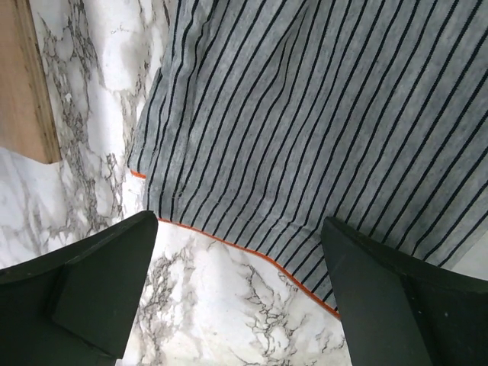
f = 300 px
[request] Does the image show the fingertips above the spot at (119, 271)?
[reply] Yes.
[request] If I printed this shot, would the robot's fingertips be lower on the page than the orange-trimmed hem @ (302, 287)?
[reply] No.
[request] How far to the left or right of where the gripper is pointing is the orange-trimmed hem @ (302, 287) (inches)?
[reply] 1.5 inches right.
